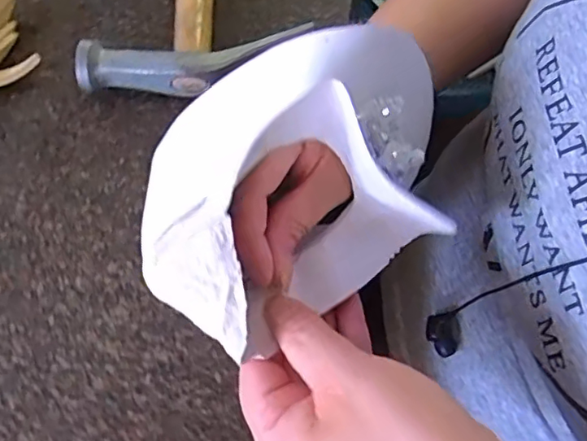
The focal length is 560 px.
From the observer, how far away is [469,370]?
1.016 ft

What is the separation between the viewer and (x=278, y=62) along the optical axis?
220 mm

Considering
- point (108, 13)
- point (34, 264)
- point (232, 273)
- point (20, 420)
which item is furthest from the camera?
point (108, 13)

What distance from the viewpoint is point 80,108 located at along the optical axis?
1.120ft

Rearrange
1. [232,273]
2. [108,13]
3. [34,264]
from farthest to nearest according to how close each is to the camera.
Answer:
[108,13]
[34,264]
[232,273]

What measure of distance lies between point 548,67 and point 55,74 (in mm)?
285

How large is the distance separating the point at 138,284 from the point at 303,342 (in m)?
0.119

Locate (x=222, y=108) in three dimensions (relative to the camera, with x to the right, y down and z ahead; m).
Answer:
(-0.029, -0.046, 0.229)

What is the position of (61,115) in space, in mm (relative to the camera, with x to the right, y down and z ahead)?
(-142, -64, 339)

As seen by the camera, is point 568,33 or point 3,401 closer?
point 568,33

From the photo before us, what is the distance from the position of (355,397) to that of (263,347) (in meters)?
0.057

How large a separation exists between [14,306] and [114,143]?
107 mm

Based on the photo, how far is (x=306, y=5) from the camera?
0.377 metres

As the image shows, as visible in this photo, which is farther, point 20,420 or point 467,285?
point 467,285

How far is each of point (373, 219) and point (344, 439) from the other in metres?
0.114

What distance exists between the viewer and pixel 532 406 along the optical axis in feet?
0.926

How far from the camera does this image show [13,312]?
0.290 metres

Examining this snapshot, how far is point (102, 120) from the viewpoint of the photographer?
33.8 cm

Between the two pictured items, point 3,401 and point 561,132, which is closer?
point 561,132

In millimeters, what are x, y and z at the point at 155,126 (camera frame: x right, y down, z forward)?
(-84, -57, 337)

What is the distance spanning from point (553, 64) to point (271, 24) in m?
0.193

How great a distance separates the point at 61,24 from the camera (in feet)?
1.201

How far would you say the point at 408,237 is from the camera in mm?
278
